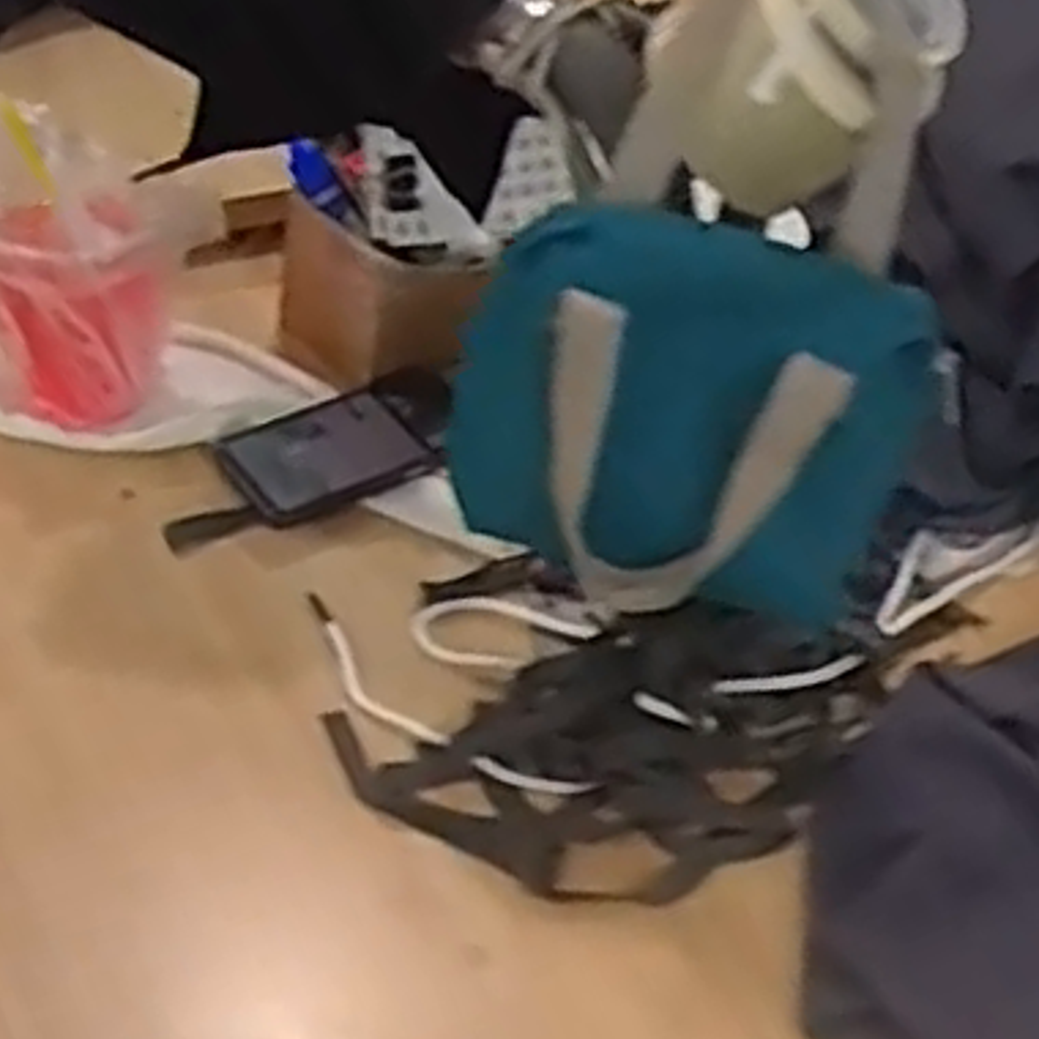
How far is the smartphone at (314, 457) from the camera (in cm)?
96.5
